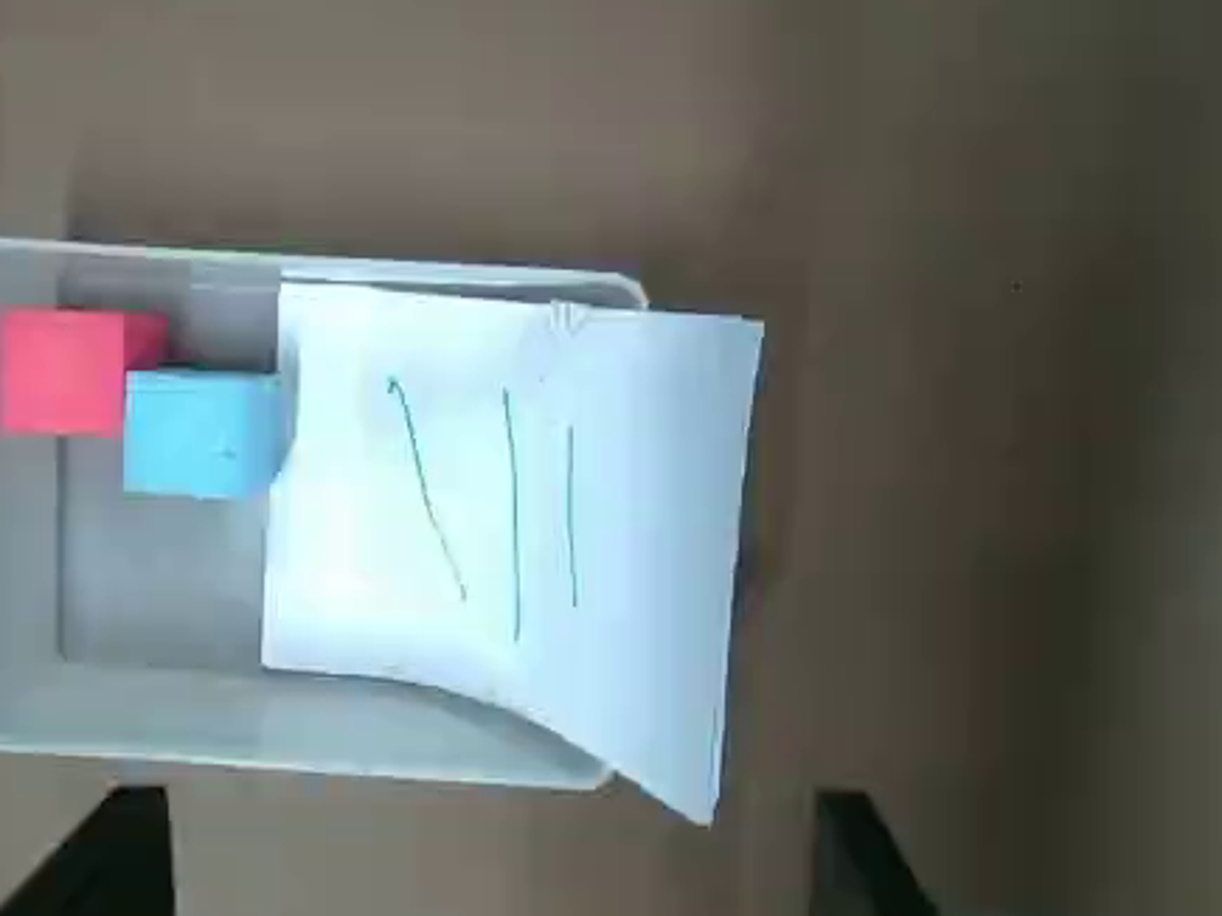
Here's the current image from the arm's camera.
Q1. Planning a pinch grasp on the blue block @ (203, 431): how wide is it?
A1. The blue block @ (203, 431): about 0.080 metres.

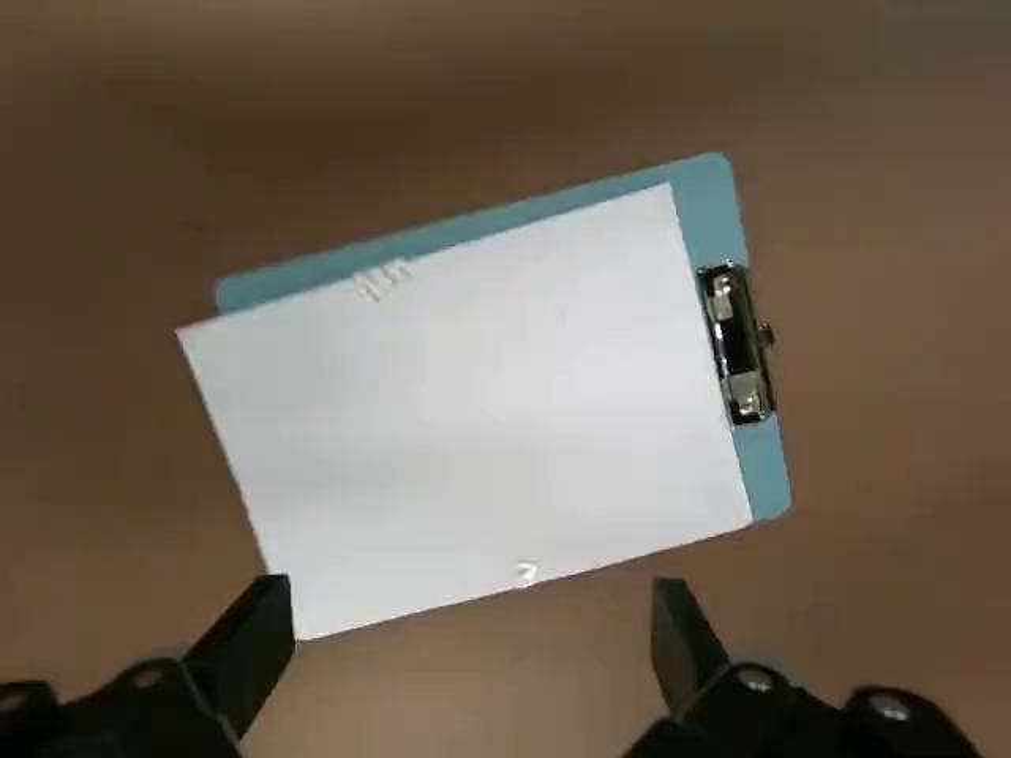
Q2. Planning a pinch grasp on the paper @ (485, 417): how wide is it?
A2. The paper @ (485, 417): about 0.210 metres.

